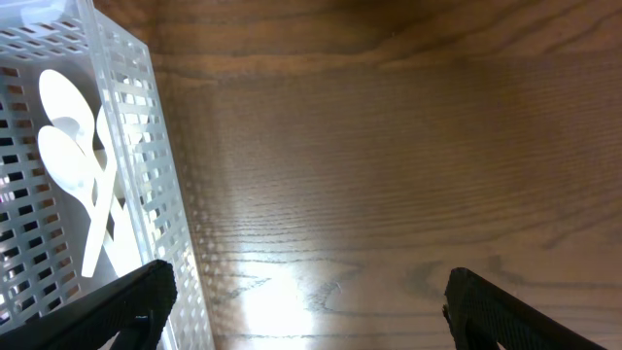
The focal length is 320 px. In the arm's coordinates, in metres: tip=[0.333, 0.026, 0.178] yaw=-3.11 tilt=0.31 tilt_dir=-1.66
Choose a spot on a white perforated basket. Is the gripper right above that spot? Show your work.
White perforated basket: pixel (59, 37)
Where the gripper would land: (300, 187)
Gap right in the picture ≈ -0.171 m
Gap up in the picture ≈ 0.113 m
Picture right, in the arm's axes = (cos(yaw), sin(yaw)) = (cos(-3.11), sin(-3.11)) = (-1.000, -0.032)
Picture up, in the arm's axes = (-sin(yaw), cos(yaw)) = (0.032, -1.000)
Move = gap right × picture right + gap up × picture up = -0.171 × (-1.000, -0.032) + 0.113 × (0.032, -1.000) = (0.175, -0.108) m
New position = tip + move = (0.333, 0.026) + (0.175, -0.108) = (0.508, -0.082) m
Length of the move = √(0.175² + (-0.108)²) = 0.206 m
Lined up (within 0.02 m)? 0.206 ≥ 0.02, so no
